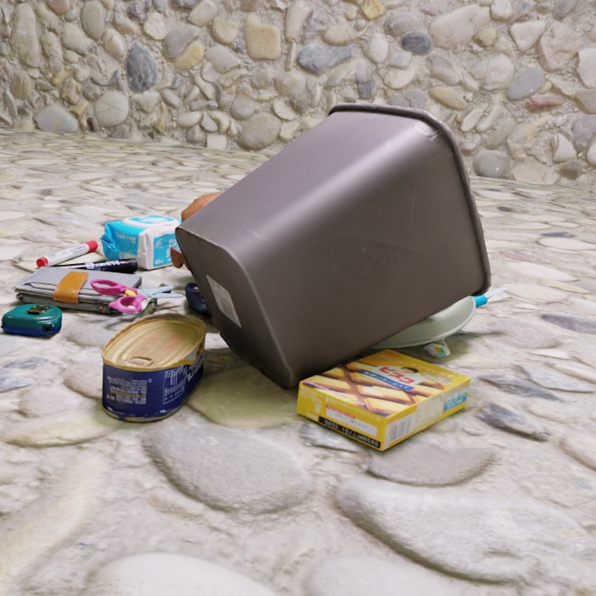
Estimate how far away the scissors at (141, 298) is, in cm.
87.6
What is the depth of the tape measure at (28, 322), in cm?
79.6
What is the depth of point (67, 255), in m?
1.090
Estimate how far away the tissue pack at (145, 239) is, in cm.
112.1
